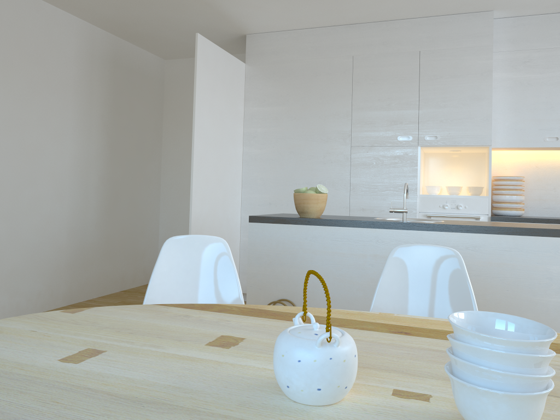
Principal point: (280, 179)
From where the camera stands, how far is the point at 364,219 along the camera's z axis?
2852 millimetres

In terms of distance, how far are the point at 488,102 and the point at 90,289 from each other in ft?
13.4

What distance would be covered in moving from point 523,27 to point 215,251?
365 centimetres

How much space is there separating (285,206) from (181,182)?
1.68m

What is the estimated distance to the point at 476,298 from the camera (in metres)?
2.42

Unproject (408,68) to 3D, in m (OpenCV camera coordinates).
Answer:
(1.16, -0.99, 4.35)

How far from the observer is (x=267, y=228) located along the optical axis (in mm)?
2818

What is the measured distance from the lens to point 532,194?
14.7 ft

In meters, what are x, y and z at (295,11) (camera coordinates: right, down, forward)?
(0.14, -1.48, 4.28)

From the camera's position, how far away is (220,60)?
4376mm

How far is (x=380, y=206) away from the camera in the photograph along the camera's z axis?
4.38 m

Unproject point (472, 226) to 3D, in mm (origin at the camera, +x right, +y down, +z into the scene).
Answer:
(972, 238, 2440)

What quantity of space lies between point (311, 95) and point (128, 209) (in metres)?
2.36

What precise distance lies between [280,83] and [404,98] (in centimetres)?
121

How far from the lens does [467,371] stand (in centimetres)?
70

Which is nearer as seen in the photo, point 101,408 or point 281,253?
point 101,408

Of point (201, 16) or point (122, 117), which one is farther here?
point (122, 117)

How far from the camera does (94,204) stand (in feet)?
15.8

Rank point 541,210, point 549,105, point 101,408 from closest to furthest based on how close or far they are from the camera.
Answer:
point 101,408
point 549,105
point 541,210

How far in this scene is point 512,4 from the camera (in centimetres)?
399

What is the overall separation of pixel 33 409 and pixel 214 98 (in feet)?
12.1

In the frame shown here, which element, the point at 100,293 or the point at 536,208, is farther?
the point at 100,293

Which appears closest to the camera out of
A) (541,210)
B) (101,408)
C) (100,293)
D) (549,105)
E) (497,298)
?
(101,408)
